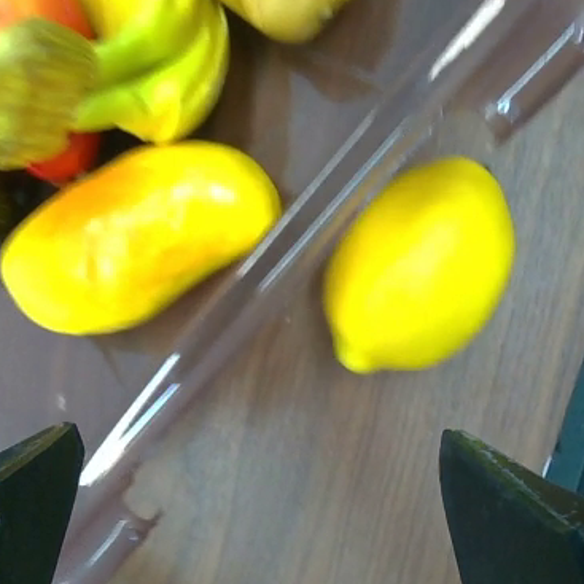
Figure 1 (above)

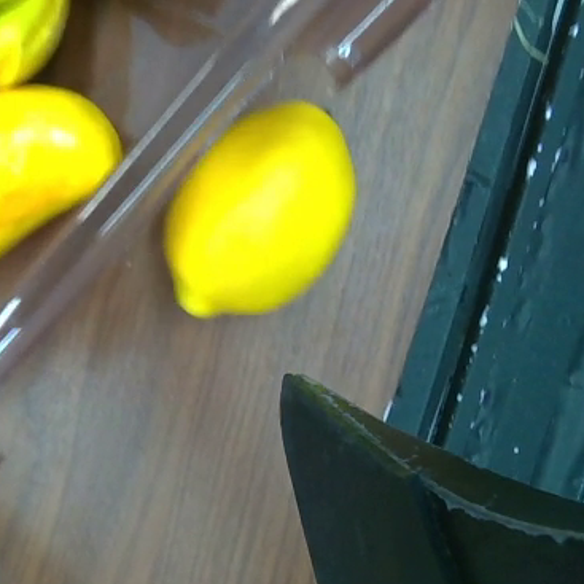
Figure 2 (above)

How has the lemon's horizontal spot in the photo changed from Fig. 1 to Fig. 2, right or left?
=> Left
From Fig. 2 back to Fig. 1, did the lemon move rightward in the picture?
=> Yes
